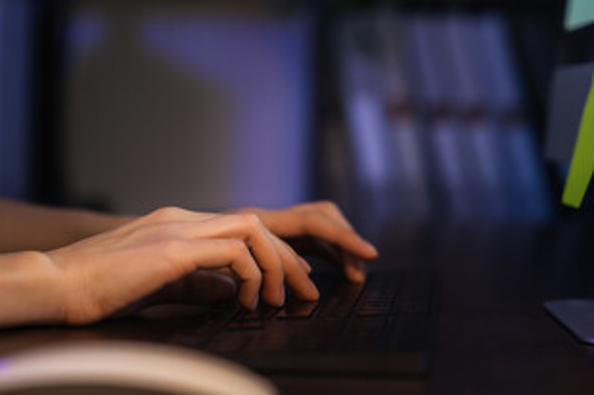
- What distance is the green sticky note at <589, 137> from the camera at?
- 72.5cm
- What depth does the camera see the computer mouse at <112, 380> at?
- 50.6cm
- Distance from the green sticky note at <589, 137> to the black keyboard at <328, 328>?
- 18.0cm
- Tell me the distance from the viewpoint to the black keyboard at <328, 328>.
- 63.9cm
